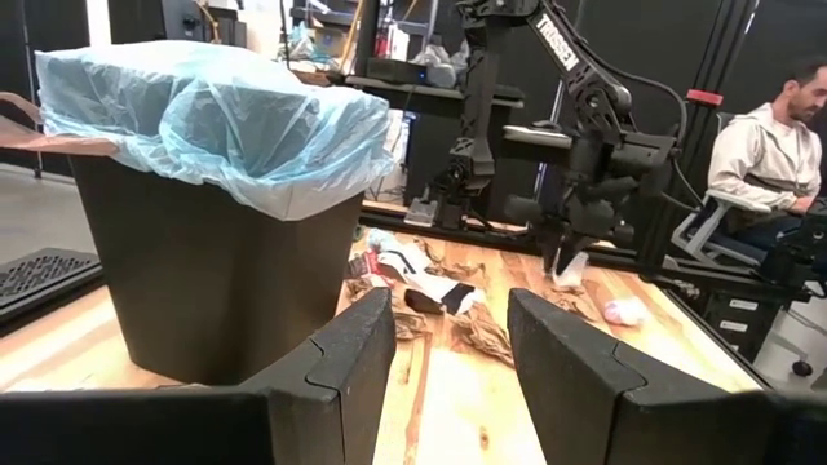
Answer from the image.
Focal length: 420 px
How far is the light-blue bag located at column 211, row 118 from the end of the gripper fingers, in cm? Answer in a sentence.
The light-blue bag is located 19.4 cm from the end effector's fingertips.
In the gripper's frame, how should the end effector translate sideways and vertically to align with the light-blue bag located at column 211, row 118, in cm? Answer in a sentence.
It's 12.5 cm left and 3.9 cm up in the gripper's frame.
